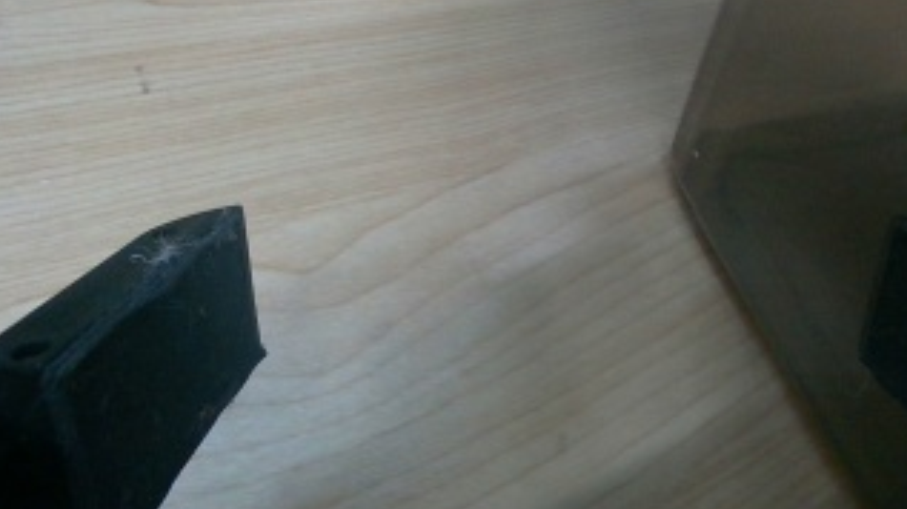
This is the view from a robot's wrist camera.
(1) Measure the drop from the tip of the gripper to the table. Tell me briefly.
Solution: The tips are 3.2 cm up.
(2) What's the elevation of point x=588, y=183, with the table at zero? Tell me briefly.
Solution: Its height is 0.0 cm.
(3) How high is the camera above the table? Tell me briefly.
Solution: It's 12.5 cm up.
